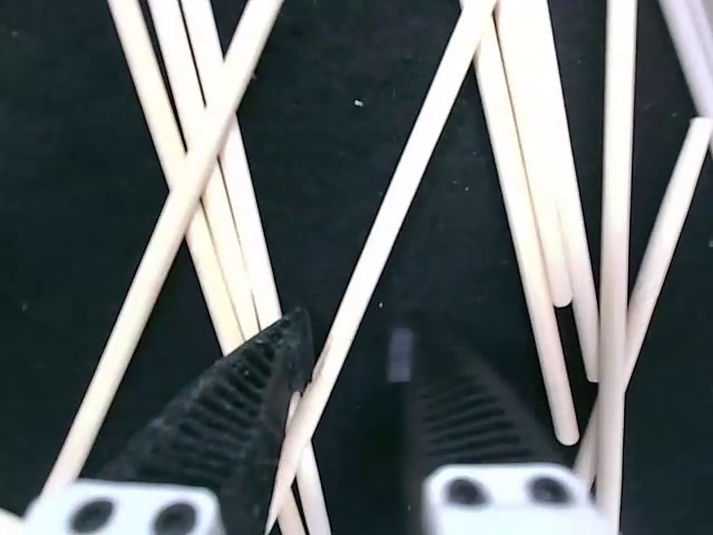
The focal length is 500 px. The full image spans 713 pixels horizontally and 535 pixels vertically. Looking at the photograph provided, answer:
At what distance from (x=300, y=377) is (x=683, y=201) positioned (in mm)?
101

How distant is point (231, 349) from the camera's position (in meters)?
0.121

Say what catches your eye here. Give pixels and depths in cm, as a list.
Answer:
- single chopstick (410, 190): 11.8 cm

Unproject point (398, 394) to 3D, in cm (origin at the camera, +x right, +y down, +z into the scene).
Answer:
(1.2, 3.4, 12.9)

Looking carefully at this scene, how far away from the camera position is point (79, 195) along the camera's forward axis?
0.372 feet

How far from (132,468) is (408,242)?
7.4 centimetres

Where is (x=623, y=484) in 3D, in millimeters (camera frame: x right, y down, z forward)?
(76, 62, 141)

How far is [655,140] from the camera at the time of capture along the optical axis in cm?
12.2

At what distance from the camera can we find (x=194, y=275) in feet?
0.391

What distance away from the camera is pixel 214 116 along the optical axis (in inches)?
4.29

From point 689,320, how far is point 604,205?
0.042 meters

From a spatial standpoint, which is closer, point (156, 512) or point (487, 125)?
point (156, 512)

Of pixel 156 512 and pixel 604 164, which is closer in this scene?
pixel 156 512

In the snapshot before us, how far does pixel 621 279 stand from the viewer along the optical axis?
0.124 meters

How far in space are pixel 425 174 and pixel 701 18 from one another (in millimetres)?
69

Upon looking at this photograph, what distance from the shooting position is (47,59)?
0.108 metres

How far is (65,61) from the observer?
0.108 metres

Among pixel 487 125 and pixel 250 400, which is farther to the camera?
pixel 487 125
